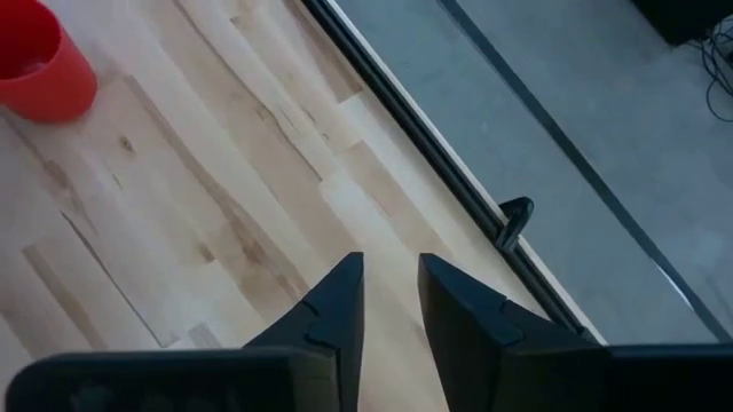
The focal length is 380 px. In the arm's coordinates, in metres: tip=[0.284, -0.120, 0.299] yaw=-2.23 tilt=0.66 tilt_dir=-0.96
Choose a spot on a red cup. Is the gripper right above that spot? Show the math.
Red cup: at (47, 73)
Spot straight below the gripper: (307, 297)
Error right in the picture ≈ -0.234 m
Error up in the picture ≈ 0.177 m
Picture right, in the arm's axes = (cos(yaw), sin(yaw)) = (cos(-2.23), sin(-2.23)) = (-0.612, -0.790)
Picture up, in the arm's axes = (-sin(yaw), cos(yaw)) = (0.790, -0.612)
Move = error right × picture right + error up × picture up = -0.234 × (-0.612, -0.790) + 0.177 × (0.790, -0.612) = (0.283, 0.077) m
Goal = tip + move = (0.284, -0.120) + (0.283, 0.077) = (0.567, -0.043) m
Length of the move = √(0.283² + 0.077²) = 0.293 m
Lined up (within 0.02 m)? 0.293 ≥ 0.02, so no
